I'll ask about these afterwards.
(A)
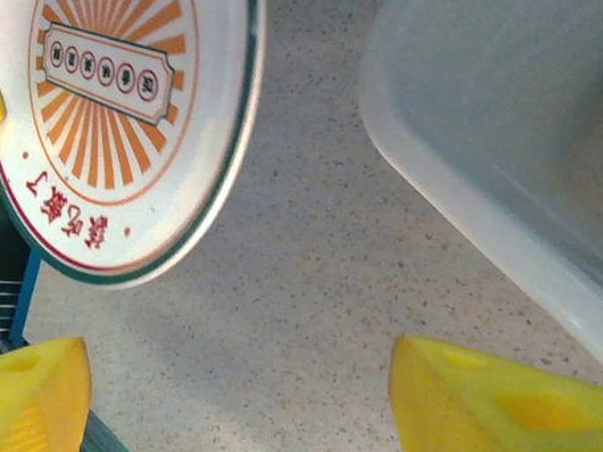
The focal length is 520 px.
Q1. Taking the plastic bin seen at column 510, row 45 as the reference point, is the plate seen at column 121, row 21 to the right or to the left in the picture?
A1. Left

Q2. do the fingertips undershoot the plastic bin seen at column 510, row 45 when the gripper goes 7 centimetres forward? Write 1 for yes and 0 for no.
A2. 1

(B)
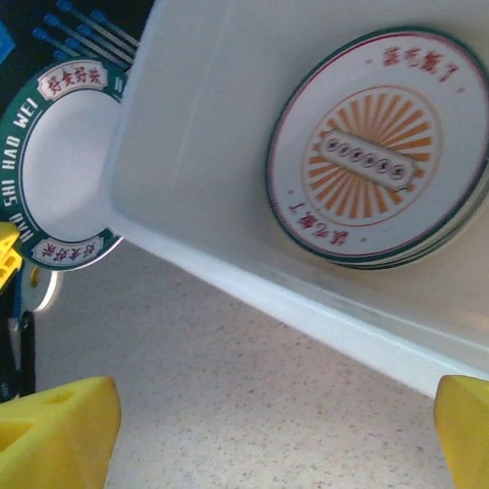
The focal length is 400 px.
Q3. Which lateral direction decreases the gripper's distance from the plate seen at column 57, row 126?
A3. Left

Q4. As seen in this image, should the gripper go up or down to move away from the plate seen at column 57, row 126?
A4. Down

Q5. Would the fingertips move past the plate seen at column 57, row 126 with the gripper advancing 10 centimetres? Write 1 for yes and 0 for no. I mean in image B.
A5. 0

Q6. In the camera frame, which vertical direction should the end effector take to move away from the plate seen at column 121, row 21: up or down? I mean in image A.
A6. Down

